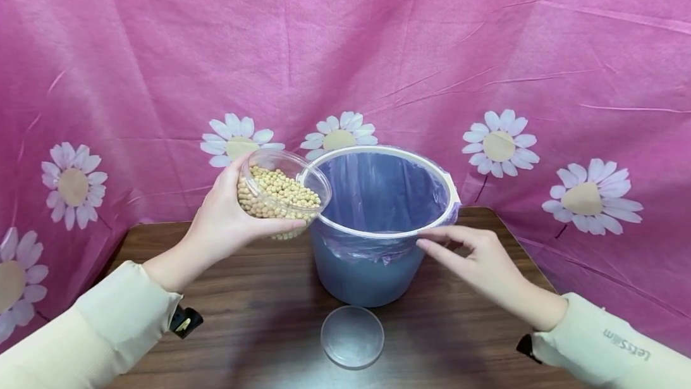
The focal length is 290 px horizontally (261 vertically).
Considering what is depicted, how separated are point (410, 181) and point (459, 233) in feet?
0.878

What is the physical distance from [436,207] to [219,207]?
35.9 centimetres

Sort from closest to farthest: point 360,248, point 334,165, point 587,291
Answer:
1. point 360,248
2. point 334,165
3. point 587,291

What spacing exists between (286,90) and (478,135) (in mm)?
473

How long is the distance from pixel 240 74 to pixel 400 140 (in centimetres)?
38.1

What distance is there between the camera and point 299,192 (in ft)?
1.314

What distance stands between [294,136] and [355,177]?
175 mm

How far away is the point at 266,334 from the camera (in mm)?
555

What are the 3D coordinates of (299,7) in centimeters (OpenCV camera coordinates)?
(-7.4, -33.9, 45.9)

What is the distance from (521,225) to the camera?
78.2 cm

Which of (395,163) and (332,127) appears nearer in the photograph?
(395,163)

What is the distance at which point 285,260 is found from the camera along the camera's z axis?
693mm

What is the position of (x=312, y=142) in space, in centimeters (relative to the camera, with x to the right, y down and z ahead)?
(-7.9, -13.6, 68.2)

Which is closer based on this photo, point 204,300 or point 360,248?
point 360,248

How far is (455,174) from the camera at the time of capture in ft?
2.635

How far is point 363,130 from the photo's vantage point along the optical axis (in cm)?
68.0

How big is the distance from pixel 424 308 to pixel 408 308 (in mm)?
31

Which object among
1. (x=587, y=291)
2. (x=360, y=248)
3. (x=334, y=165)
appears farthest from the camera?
(x=587, y=291)

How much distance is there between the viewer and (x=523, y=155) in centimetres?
65.0

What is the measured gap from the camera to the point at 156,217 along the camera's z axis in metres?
0.763

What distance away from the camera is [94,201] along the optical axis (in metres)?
0.604

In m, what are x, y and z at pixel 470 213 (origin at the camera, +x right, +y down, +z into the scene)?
(0.360, 0.059, 0.850)
